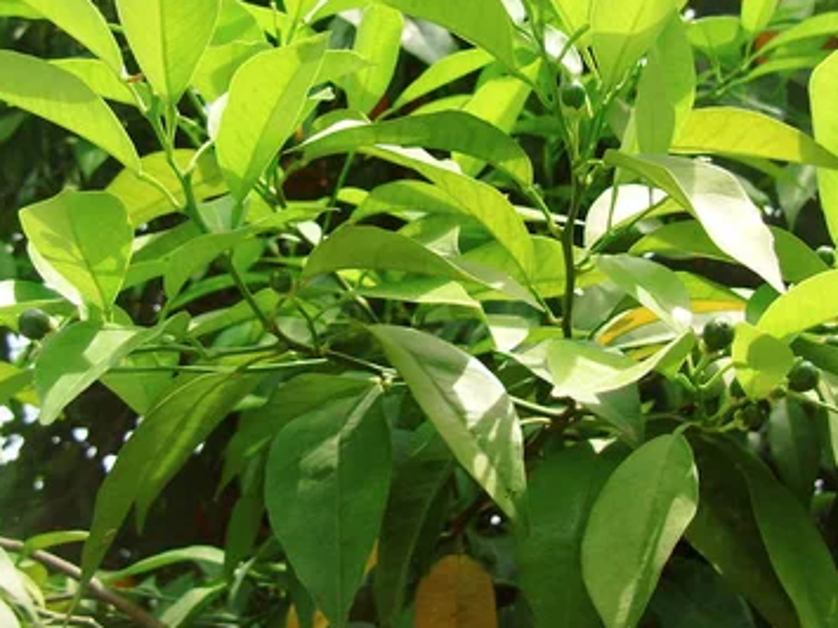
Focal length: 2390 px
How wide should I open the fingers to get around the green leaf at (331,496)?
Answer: 5.3 cm
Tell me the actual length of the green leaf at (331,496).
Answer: 10.2 cm
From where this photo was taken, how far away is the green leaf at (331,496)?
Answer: 109.5 cm
